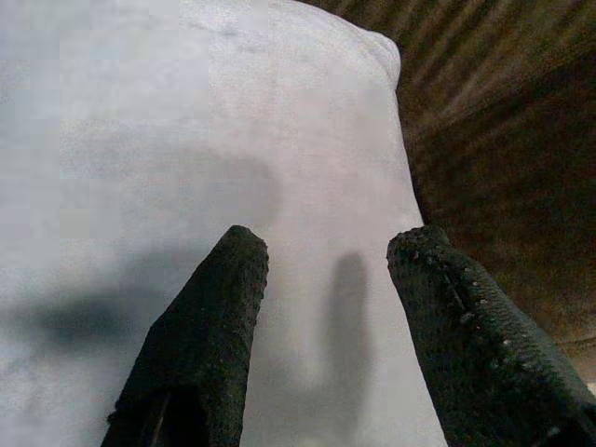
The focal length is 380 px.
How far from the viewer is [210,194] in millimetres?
136

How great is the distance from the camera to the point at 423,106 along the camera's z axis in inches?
18.72

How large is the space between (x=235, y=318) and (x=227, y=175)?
8.2 centimetres

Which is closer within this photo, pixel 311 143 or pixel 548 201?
pixel 311 143

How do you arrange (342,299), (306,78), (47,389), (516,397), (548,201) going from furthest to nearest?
(548,201) → (306,78) → (342,299) → (47,389) → (516,397)

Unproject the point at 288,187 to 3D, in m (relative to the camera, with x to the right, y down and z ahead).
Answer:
(-0.004, -0.013, 0.152)

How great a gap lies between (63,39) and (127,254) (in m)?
0.094

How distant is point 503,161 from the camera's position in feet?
1.447

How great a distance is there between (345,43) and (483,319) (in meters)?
0.192

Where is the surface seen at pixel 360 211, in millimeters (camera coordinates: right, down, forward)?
(27, -3, 161)

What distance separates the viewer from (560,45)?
1.309ft

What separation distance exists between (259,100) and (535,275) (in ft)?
1.259

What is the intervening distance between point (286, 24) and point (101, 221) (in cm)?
13.1

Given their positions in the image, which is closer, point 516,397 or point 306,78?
point 516,397

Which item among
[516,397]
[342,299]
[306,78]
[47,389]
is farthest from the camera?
[306,78]

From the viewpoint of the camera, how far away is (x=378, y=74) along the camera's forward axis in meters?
0.226

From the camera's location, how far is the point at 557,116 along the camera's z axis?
0.407 metres

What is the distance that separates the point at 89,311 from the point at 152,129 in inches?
2.74

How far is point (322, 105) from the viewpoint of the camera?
0.552ft

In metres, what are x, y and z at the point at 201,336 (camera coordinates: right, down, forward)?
(-0.016, 0.020, 0.063)

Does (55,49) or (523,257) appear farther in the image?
(523,257)

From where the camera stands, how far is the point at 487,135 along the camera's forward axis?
0.452 m

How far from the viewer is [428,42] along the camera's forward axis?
42.8 cm
